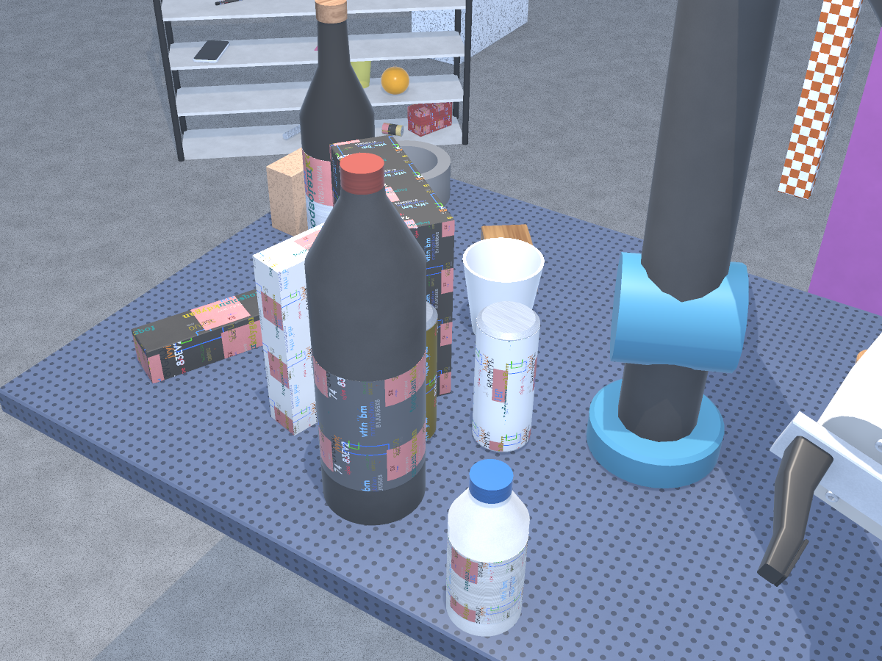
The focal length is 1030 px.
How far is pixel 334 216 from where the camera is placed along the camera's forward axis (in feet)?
2.327

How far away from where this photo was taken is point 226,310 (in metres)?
1.018

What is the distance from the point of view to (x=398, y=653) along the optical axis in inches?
66.17

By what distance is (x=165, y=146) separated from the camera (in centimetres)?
309.0

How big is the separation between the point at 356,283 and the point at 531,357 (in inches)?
8.26

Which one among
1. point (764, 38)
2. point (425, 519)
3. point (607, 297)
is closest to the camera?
point (764, 38)

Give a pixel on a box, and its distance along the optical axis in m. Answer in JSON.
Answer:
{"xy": [198, 336], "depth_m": 0.987}

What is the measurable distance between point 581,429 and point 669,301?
0.191m

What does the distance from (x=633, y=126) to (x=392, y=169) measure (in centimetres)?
244.3

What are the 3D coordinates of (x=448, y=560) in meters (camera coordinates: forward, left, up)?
(0.742, -0.006, -0.166)

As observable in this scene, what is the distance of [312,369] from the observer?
2.975 feet

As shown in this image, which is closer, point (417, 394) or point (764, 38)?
point (764, 38)

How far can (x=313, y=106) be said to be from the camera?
1.015m

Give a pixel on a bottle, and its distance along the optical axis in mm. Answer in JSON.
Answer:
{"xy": [368, 350], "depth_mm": 737}

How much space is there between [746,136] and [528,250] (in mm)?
331

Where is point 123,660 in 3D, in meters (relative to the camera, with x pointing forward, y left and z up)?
(1.663, 0.514, -0.535)

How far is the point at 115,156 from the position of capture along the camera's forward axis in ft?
9.955

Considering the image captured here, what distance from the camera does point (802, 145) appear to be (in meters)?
2.802

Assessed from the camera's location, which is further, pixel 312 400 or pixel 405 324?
pixel 312 400
